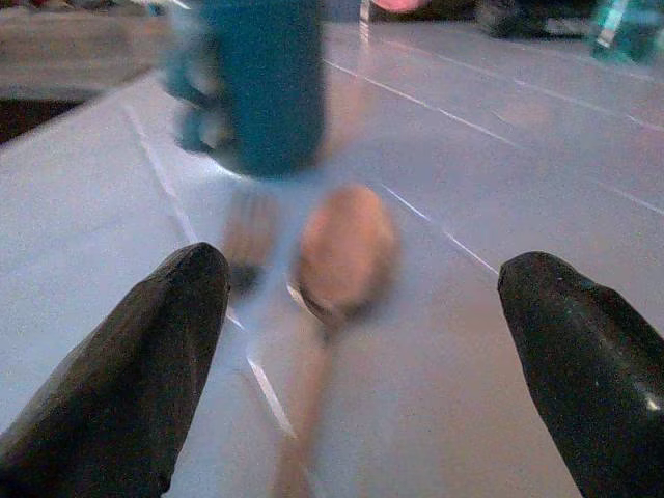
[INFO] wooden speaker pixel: Not visible
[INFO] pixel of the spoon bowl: (344,250)
